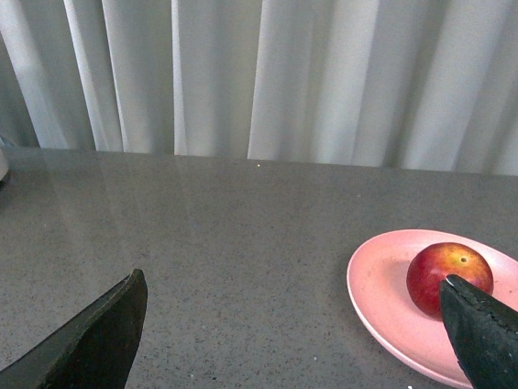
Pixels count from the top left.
### sideways offset the apple at 438,261 vs gripper
In m, please. Format: JSON Use signs: + is right.
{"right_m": 0.175}

